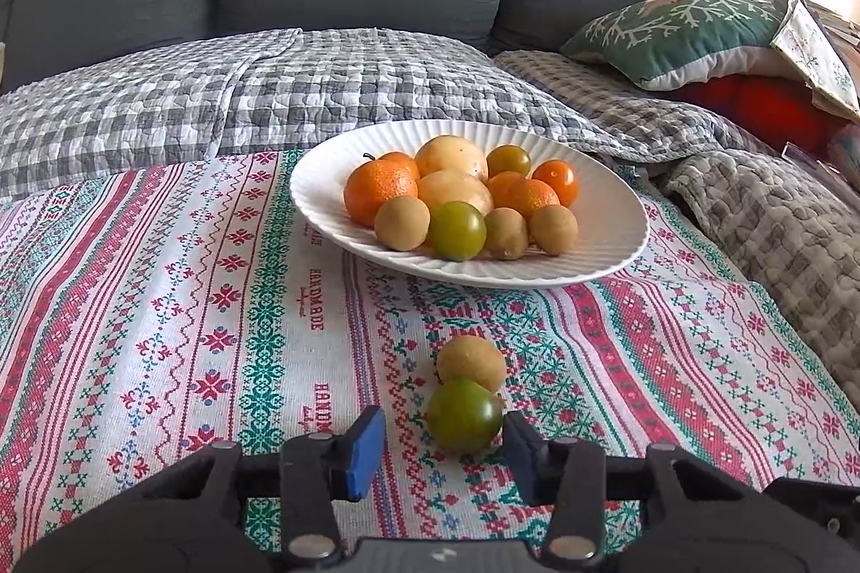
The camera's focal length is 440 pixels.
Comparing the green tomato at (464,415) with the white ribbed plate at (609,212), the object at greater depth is the white ribbed plate.
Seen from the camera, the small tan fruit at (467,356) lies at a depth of 17 cm.
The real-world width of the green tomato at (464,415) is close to 3 cm.
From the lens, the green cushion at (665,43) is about 41 cm away.
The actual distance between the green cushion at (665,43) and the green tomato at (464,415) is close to 52 cm.
